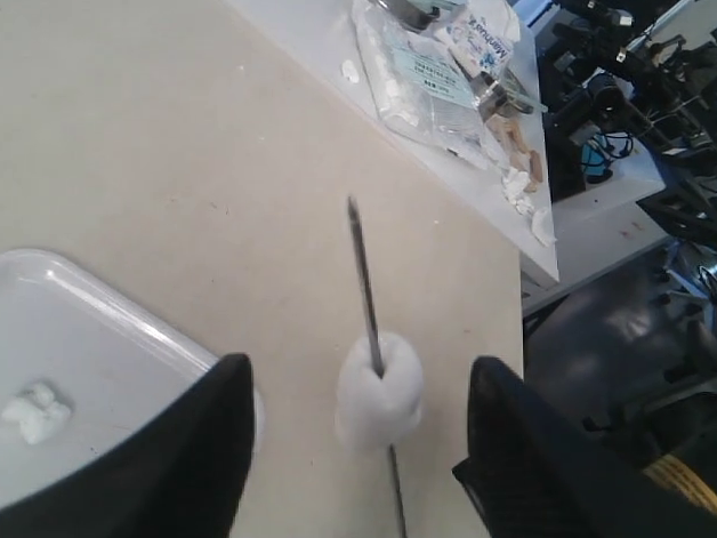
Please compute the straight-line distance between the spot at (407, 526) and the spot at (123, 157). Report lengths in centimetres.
Approx. 35.6cm.
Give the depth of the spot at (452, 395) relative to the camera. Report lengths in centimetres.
Approx. 53.8cm.
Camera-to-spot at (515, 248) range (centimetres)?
Approx. 82.6cm.
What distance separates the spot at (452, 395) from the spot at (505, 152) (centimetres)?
Approx. 56.2cm.
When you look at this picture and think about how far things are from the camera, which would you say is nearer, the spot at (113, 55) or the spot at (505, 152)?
The spot at (113, 55).
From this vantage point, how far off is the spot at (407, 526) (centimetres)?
Approx. 41.9cm.
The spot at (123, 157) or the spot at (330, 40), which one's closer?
The spot at (123, 157).
